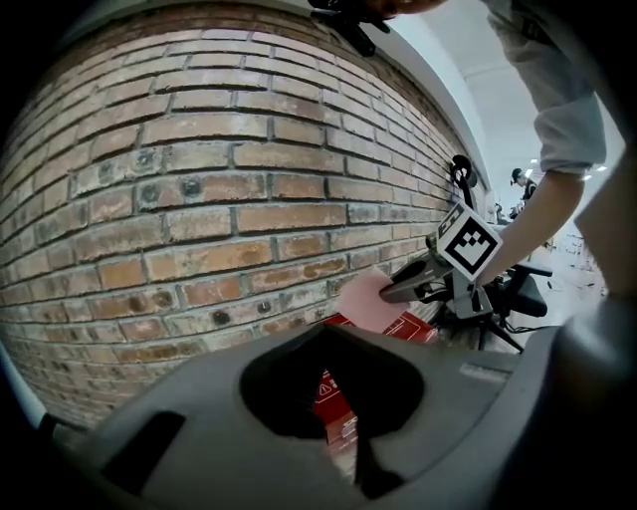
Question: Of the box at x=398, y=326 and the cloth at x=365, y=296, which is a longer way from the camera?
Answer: The box is more distant.

